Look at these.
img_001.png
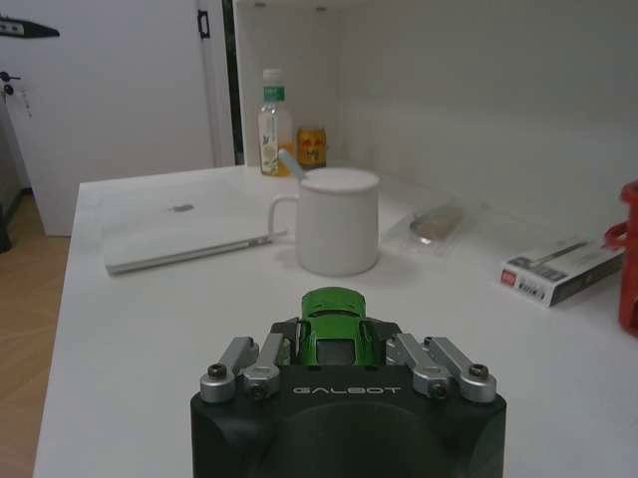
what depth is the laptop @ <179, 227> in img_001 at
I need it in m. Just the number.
0.511
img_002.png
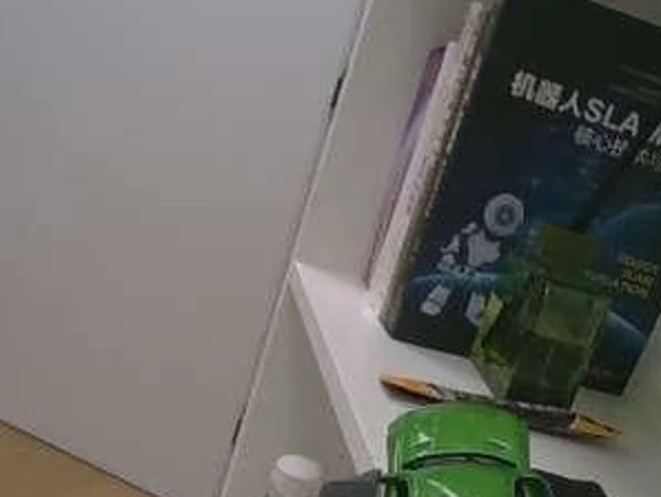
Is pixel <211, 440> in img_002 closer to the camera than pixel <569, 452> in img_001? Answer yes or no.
no
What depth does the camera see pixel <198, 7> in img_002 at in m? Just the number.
2.218
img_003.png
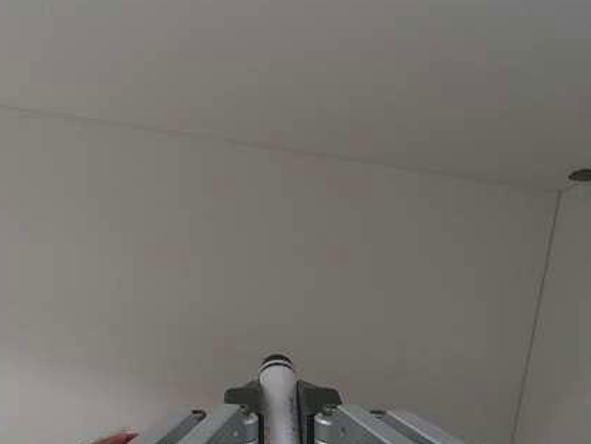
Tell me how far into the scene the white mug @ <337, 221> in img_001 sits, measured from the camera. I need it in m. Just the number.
0.391
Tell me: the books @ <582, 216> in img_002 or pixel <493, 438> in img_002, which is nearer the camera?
pixel <493, 438> in img_002
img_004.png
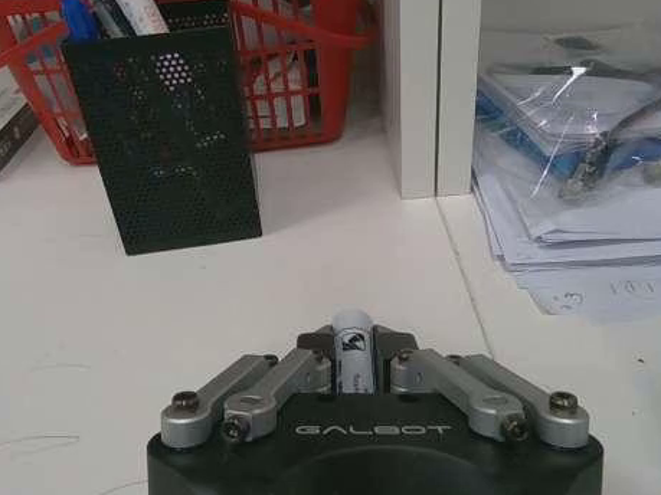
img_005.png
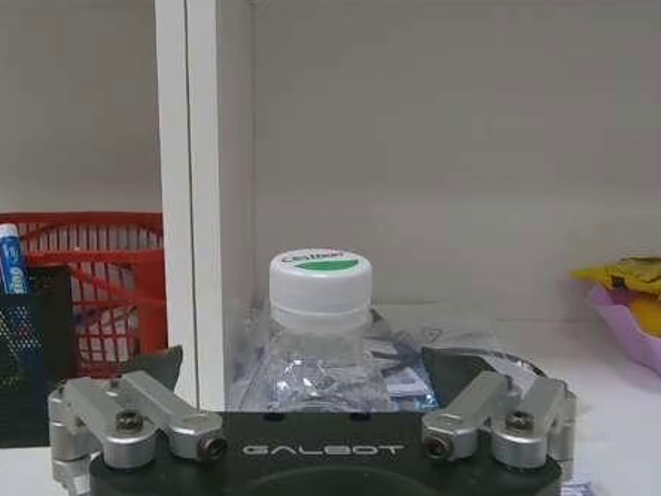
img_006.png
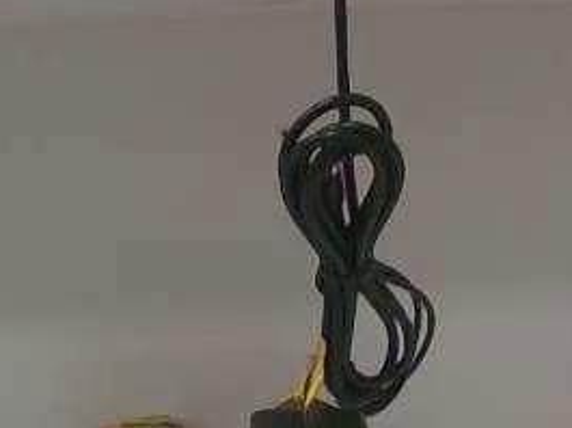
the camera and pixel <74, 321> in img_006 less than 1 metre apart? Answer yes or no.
yes
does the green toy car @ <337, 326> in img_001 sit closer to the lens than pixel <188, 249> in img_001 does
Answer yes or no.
yes
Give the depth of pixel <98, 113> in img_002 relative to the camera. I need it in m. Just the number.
2.333
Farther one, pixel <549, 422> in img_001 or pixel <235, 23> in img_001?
pixel <235, 23> in img_001
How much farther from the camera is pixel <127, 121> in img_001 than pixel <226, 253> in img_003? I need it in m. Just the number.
1.776
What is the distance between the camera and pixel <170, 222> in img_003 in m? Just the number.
0.403
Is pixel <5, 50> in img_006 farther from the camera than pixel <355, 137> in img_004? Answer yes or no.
yes
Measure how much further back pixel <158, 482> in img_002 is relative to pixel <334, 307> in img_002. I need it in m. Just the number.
1.744
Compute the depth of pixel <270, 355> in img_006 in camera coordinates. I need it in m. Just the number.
0.560
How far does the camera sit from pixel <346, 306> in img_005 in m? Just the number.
0.177
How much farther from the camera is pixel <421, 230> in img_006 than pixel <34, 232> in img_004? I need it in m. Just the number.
0.232
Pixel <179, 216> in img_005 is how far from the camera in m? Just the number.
0.378
